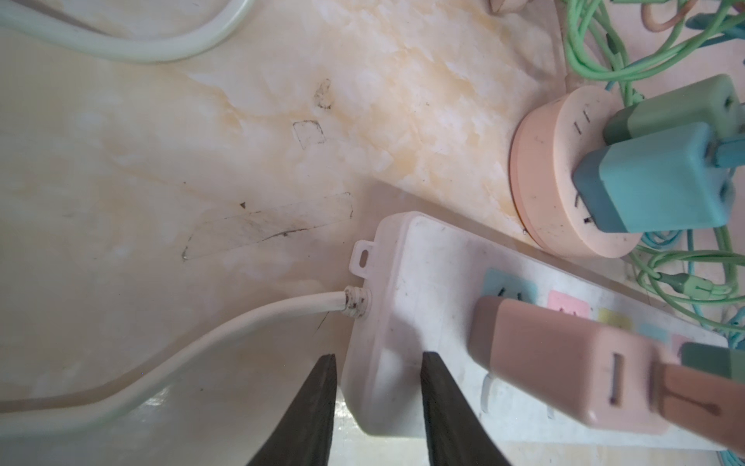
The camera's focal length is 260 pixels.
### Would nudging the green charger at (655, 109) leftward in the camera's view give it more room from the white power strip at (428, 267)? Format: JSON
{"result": "no"}

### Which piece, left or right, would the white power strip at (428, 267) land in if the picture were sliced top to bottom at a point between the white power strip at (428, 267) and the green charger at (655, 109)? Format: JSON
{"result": "left"}

